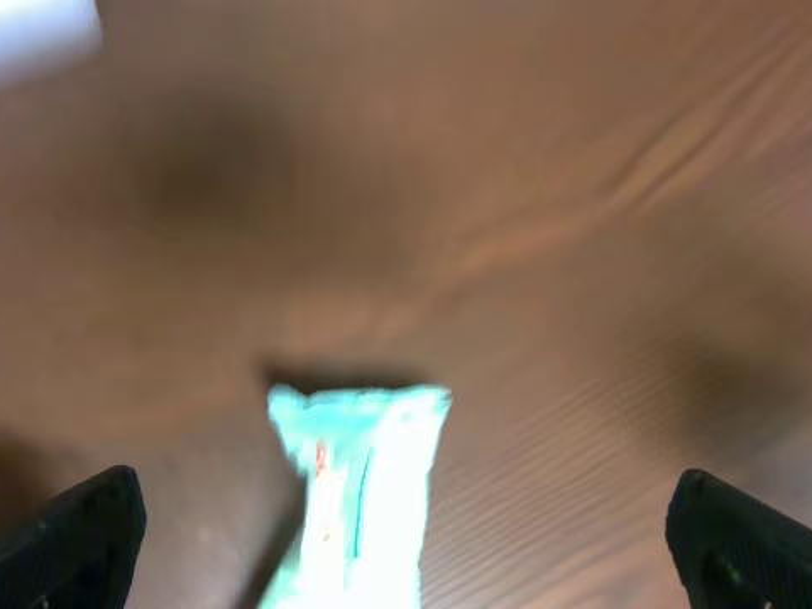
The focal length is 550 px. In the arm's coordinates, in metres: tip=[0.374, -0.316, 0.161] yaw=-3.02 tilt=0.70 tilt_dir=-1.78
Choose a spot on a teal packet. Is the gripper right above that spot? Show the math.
Teal packet: at (357, 433)
Where the gripper would land: (309, 449)
Offset right in the picture: about 0.020 m
Offset up in the picture: about 0.007 m
Picture right, in the arm's axes = (cos(yaw), sin(yaw)) = (cos(-3.02), sin(-3.02)) = (-0.993, -0.121)
Picture up, in the arm's axes = (-sin(yaw), cos(yaw)) = (0.121, -0.993)
Move = offset right * picture right + offset up * picture up = 0.020 * (-0.993, -0.121) + 0.007 * (0.121, -0.993) = (-0.019, -0.009) m
Target = tip + move = (0.374, -0.316) + (-0.019, -0.009) = (0.355, -0.325) m
Length of the move = sqrt((-0.019)^2 + (-0.009)^2) = 0.021 m
Lined up (within 0.02 m)? 0.021 >= 0.02, so no
